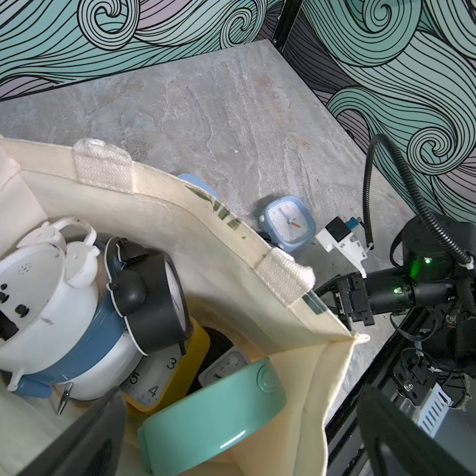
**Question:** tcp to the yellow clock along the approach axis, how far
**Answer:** Approximately 0.125 meters

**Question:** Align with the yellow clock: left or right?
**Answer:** Left

